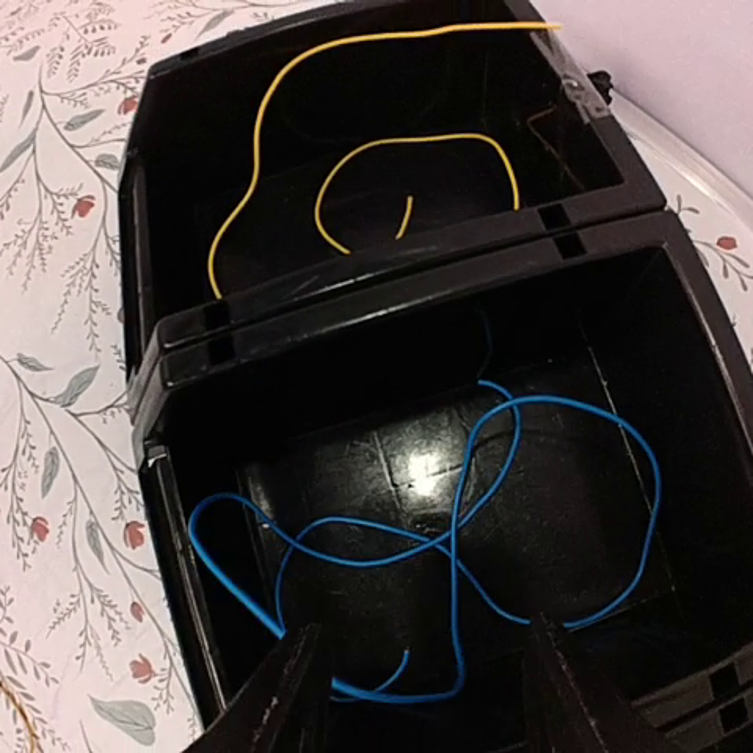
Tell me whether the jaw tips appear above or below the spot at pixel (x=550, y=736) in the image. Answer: above
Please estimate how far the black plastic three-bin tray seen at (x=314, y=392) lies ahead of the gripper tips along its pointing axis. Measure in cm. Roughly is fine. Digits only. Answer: 8
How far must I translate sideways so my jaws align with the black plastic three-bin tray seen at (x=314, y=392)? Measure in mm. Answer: 31 to the left
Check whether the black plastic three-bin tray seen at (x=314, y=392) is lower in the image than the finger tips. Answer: no
